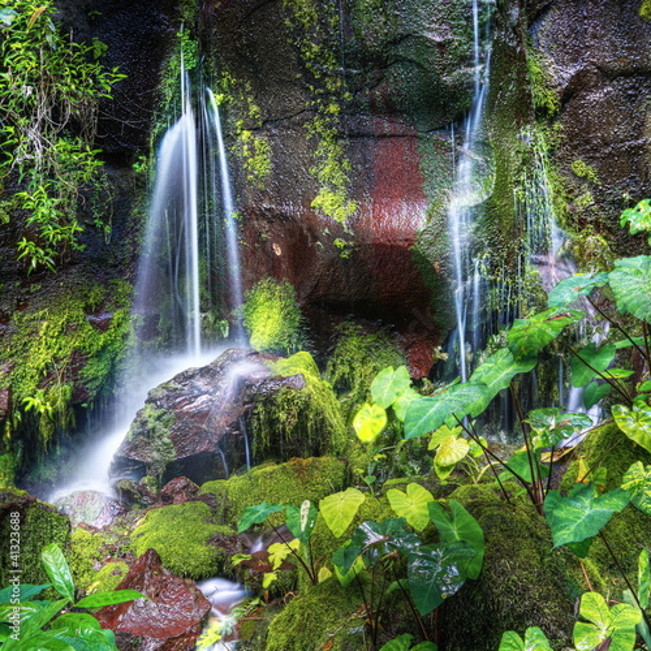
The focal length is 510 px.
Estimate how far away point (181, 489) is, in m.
4.586
